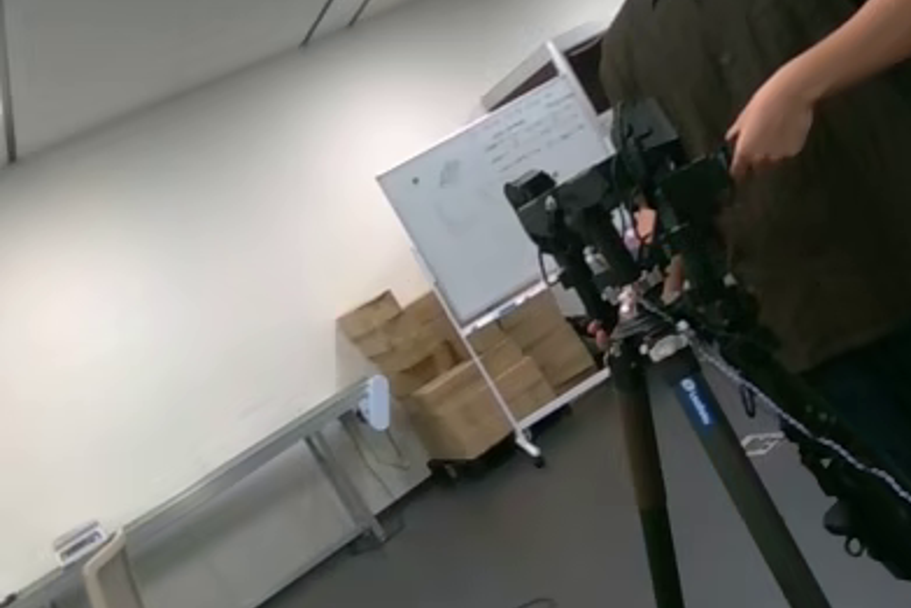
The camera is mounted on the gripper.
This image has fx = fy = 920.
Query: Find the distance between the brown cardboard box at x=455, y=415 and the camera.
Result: around 4991 mm
